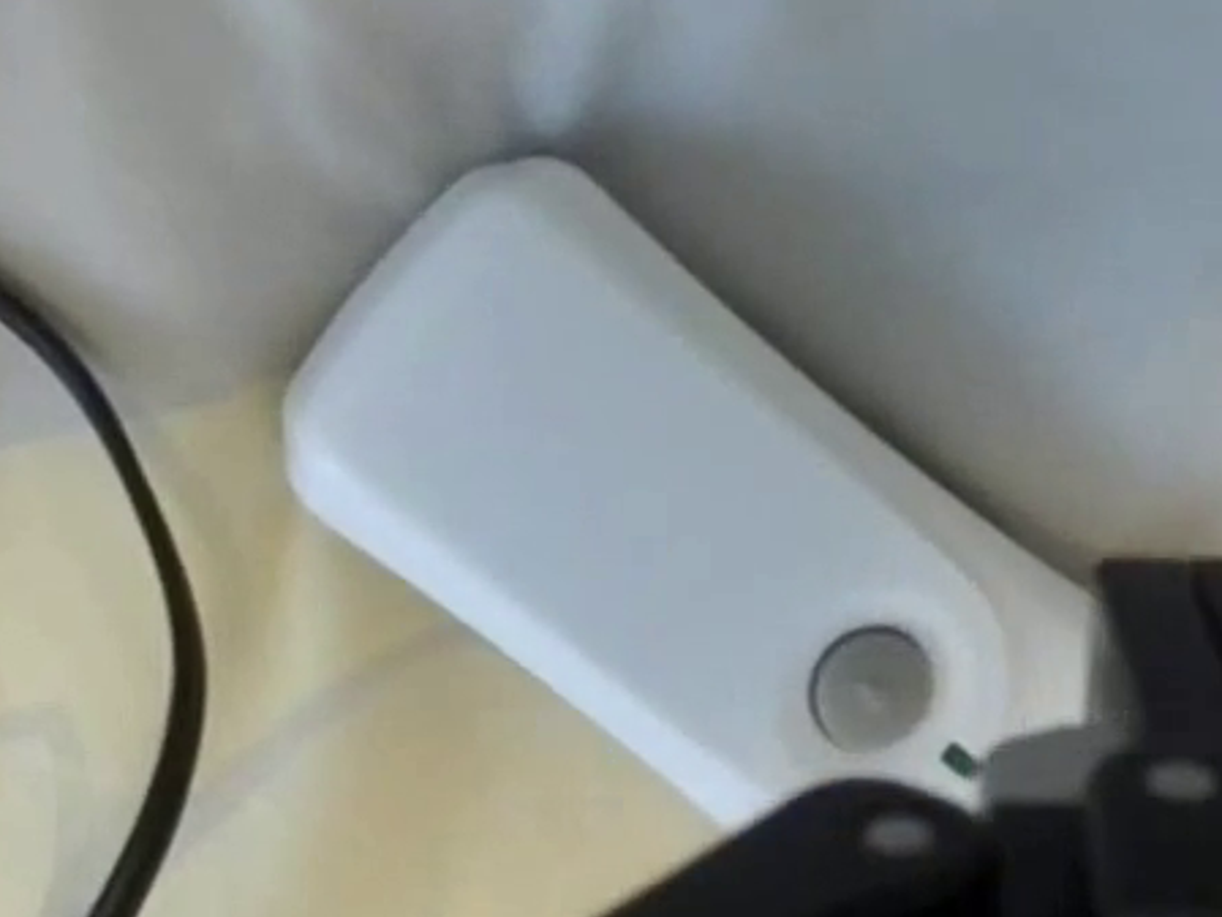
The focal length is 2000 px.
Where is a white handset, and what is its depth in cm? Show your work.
Pixel: (605, 420)
Edge pixels: (559, 693), (814, 386)
Apparent span = √((814 - 559)² + (693 - 386)²) = 399 px
Physical span ≈ 4.4 cm
Depth = focal length · physical span / apparent span = 2000 · 4.4 / 399 = 22.1 cm
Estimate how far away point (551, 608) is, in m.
0.218
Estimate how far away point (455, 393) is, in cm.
21.4
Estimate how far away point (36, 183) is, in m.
0.210
